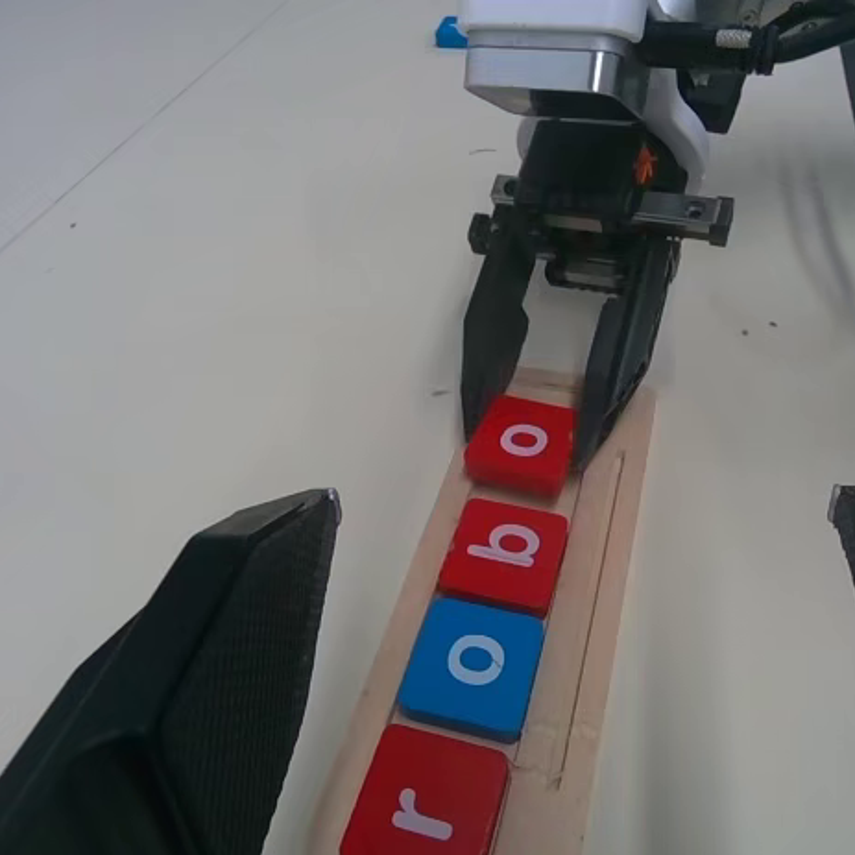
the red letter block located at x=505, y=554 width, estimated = 30 millimeters
